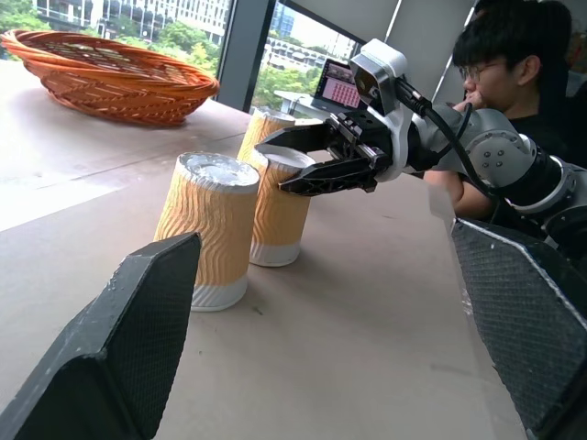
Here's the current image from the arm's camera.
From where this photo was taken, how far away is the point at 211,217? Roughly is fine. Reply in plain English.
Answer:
The depth of the point at 211,217 is 215 mm.
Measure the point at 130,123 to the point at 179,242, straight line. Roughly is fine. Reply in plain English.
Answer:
The distance of the point at 130,123 from the point at 179,242 is about 469 mm.
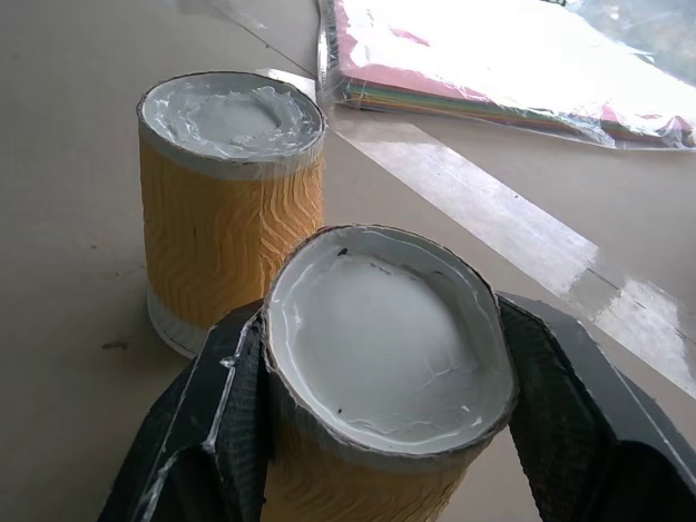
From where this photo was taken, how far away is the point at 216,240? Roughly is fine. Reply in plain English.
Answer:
The depth of the point at 216,240 is 121 mm.
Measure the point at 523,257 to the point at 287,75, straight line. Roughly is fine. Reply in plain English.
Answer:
The distance of the point at 523,257 from the point at 287,75 is about 205 mm.
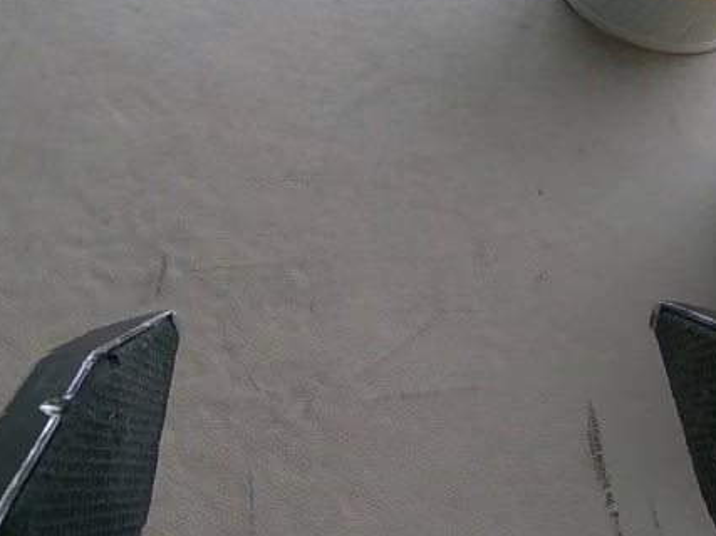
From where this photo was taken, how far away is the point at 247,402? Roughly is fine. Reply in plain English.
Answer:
The depth of the point at 247,402 is 133 mm.
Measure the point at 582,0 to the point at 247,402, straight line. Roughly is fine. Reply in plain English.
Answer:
The distance of the point at 582,0 from the point at 247,402 is about 171 mm.
